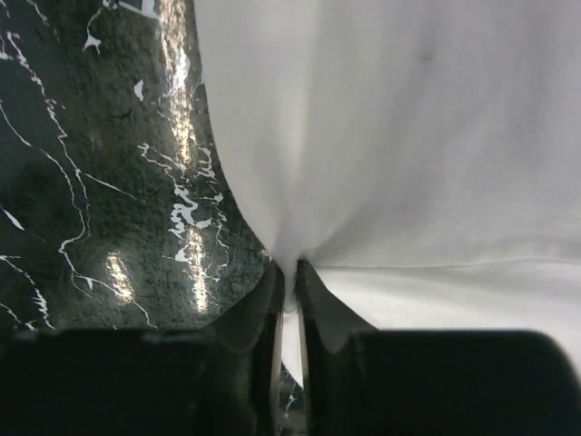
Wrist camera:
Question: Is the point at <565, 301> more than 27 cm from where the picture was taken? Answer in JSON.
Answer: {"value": false}

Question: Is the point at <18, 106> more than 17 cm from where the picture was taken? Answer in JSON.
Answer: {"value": false}

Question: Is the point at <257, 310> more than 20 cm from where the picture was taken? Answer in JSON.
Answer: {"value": false}

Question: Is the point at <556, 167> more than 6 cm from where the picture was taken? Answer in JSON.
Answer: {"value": true}

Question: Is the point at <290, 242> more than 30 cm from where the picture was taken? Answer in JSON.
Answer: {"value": false}

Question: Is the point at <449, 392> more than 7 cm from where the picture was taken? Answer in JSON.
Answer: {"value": false}

